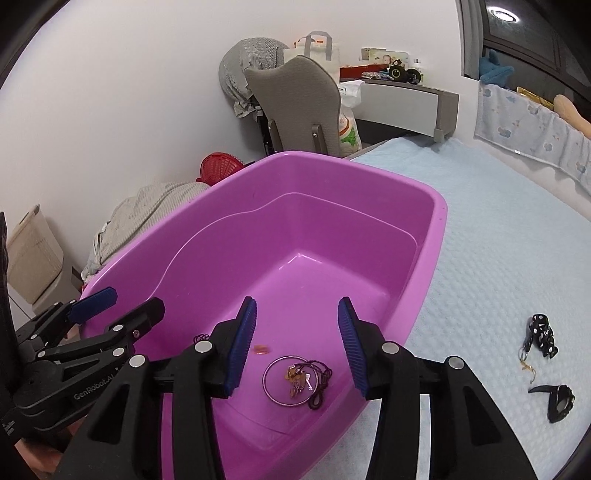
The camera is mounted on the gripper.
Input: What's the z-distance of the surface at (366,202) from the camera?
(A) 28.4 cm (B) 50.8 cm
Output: (A) 28.4 cm
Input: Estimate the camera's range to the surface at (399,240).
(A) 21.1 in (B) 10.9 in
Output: (B) 10.9 in
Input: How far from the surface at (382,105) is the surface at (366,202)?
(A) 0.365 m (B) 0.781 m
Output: (B) 0.781 m
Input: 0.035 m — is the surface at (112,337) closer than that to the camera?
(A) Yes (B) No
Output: (B) No
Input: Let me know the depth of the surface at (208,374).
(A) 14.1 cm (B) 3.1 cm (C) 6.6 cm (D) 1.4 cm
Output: (C) 6.6 cm
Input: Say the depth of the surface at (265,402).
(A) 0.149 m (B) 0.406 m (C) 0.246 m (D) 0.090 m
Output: (C) 0.246 m
